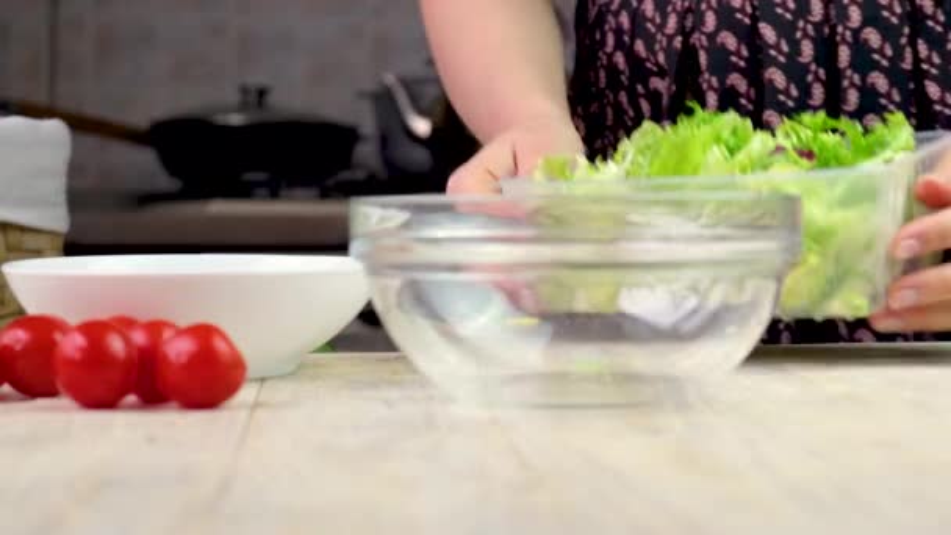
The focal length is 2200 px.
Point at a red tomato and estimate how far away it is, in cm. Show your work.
Location: (96, 365)
Opposite edges: (91, 321), (100, 407)
Size in the image = sqrt((100 - 91)^2 + (407 - 321)^2) = 86 px
True size: about 3.9 cm
Distance = focal length * true size / size in the image = 2200 * 3.9 / 86 = 99.8 cm
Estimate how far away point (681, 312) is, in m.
0.987
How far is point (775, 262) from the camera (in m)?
0.997
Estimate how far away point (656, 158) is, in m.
1.191
